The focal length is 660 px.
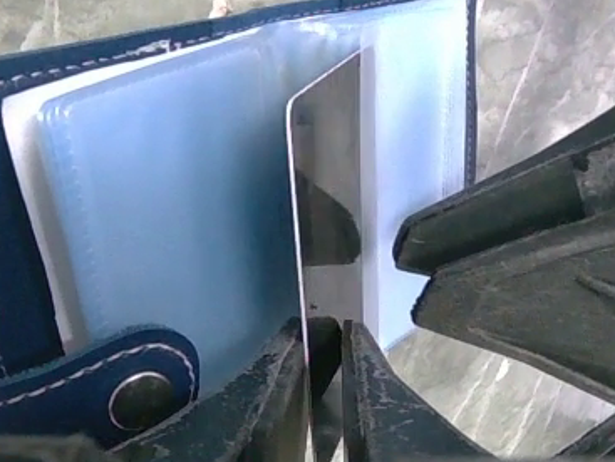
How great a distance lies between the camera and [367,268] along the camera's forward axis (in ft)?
0.57

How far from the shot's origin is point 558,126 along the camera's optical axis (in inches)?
10.32

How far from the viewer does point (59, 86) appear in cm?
9.8

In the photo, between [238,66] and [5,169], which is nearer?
[5,169]

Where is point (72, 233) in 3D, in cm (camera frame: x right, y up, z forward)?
(-3.6, 0.0, 10.2)

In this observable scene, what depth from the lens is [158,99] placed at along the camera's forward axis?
0.361ft

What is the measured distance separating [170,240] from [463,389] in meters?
0.17

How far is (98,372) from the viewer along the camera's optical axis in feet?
0.30

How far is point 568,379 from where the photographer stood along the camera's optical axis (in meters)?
0.14

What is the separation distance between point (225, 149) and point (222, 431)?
0.06 metres

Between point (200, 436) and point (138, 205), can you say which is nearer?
point (200, 436)

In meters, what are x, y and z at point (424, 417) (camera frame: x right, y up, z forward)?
(0.016, -0.026, 0.088)

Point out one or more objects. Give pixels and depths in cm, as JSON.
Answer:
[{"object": "credit card", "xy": [329, 173], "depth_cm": 14.5}, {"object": "card holder", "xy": [155, 173], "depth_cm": 11.2}]

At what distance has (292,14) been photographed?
0.15m

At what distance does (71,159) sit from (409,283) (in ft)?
0.40

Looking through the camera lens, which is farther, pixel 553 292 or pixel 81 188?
pixel 553 292

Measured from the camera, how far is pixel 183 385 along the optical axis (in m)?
0.10

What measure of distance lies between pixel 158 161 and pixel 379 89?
7.0 centimetres
